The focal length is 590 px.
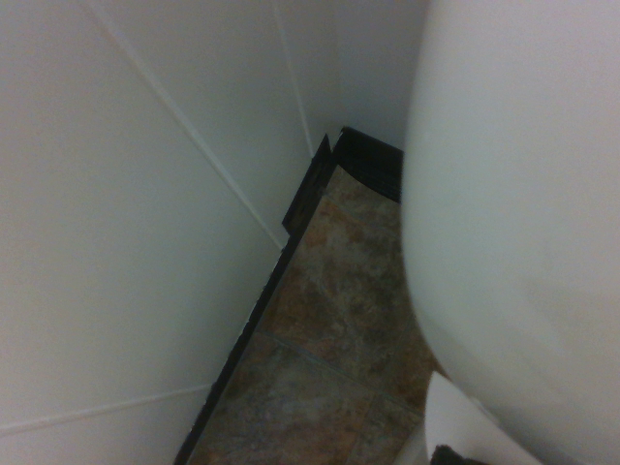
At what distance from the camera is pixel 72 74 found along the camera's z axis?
0.24 m

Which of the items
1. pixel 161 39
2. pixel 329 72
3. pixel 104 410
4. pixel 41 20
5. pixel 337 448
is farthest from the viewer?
pixel 337 448

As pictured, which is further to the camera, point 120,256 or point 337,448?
point 337,448

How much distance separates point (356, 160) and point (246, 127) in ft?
1.13

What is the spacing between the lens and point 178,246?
413mm

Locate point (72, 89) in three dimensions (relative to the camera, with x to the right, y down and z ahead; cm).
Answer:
(-9.9, -5.7, 24.5)

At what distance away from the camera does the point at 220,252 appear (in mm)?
495

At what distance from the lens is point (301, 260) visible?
782mm

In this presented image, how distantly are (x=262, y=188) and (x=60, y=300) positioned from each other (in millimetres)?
245

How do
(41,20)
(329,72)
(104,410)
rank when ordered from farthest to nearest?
1. (329,72)
2. (104,410)
3. (41,20)

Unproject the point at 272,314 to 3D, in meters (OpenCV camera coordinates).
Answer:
(-0.051, 0.116, 0.774)

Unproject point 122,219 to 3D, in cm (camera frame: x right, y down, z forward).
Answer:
(-10.5, -0.4, 32.7)

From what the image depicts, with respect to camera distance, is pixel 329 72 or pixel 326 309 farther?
pixel 326 309

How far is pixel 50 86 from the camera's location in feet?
0.76

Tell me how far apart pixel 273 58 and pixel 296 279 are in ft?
1.33

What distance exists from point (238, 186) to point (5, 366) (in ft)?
0.74

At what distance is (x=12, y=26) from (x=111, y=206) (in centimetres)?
12.3

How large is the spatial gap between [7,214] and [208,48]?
0.15 meters

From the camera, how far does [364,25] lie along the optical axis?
497 millimetres

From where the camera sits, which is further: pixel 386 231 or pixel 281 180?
pixel 386 231

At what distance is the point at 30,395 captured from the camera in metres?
0.32

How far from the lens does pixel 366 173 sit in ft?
2.54

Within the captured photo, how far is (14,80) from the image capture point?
0.21 metres
